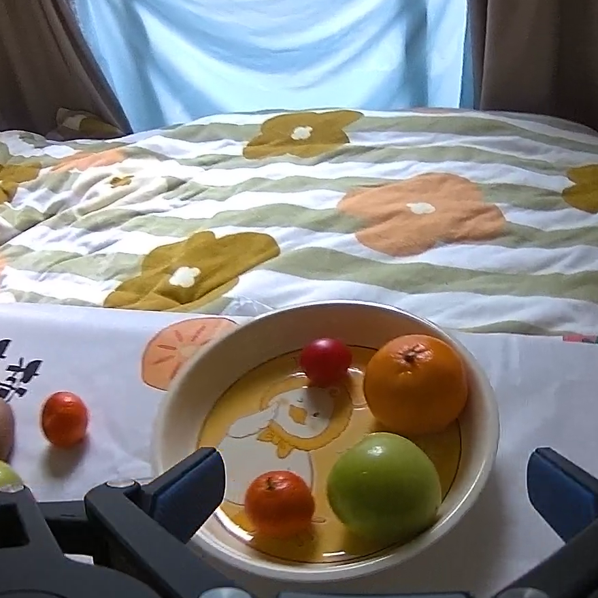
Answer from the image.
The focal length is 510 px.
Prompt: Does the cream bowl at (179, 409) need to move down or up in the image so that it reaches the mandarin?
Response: Down.

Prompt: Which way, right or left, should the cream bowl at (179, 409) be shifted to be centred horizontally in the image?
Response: Right.

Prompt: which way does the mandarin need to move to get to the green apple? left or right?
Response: Right.

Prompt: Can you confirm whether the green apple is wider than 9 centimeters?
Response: No.

